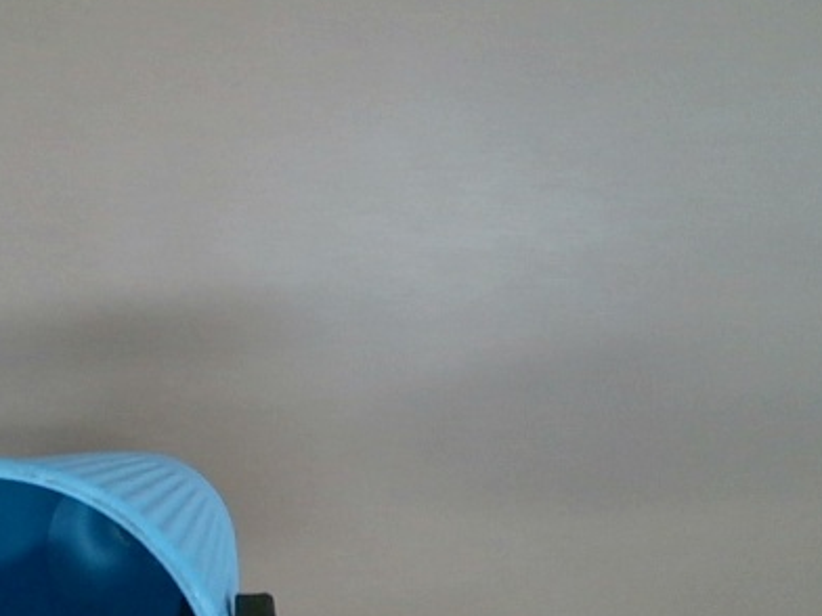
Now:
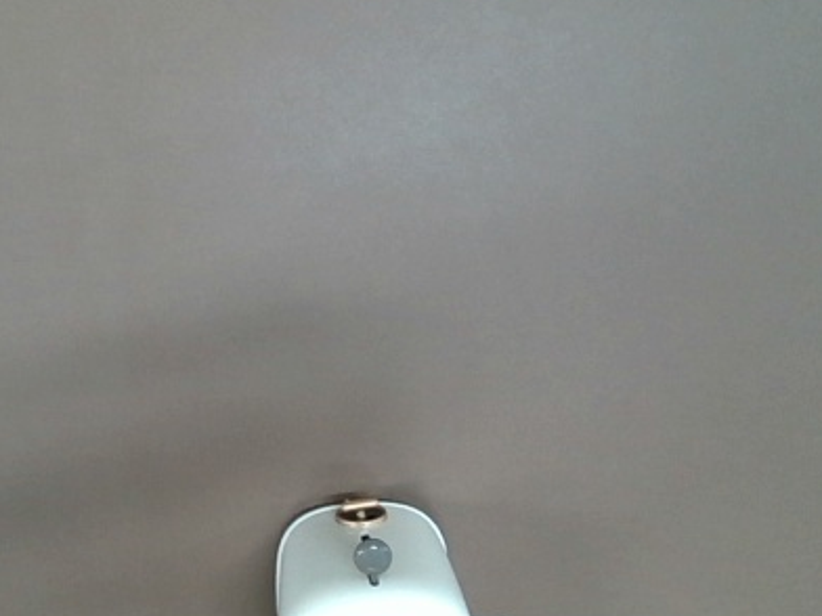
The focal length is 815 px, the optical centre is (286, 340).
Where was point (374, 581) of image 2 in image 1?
out of view
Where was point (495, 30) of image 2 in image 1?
[786, 287]
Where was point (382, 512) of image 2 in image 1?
out of view
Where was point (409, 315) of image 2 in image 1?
out of view
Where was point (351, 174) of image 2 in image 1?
[544, 490]
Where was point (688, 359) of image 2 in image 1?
out of view
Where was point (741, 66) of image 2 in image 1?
out of view
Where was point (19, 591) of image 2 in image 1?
out of view
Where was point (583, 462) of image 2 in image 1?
out of view
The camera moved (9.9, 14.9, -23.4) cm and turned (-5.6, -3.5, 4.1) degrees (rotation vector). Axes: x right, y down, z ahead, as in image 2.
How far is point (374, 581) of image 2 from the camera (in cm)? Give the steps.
Same point in image 1: out of view, so can't triangulate
Estimated depth ≈ 52.0 cm
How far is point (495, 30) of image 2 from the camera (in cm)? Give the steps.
Same point in image 1: (786, 287)
Lens distortion: small
Without the rotation = (786, 287) rotated by (5.6, 3.5, -4.1) degrees = (856, 163)
Shift in x = 856 - 495 = 361 px
Pixels from centre = 856 - 286 = 570 px
Depth = (focal length * move right - pixels from centre * move ahead) / shift = (815 * 9.9 - 570 * (-23.4)) / 361 = (8068.5 - (-13338)) / 361 = 21406.5 / 361 = 59.3 cm
